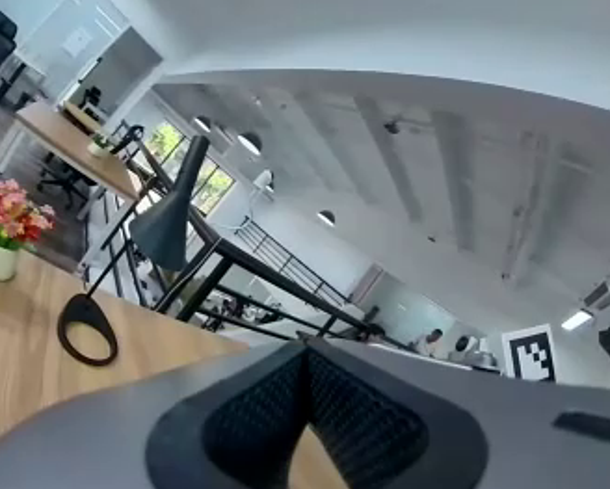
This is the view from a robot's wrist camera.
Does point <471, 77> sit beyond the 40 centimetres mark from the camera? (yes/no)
Yes.
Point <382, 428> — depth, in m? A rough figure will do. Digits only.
0.07
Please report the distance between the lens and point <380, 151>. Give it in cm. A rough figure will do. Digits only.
426
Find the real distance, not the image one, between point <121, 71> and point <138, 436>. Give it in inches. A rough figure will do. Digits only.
221
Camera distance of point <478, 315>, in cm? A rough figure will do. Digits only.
530
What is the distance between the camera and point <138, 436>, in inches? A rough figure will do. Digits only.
2
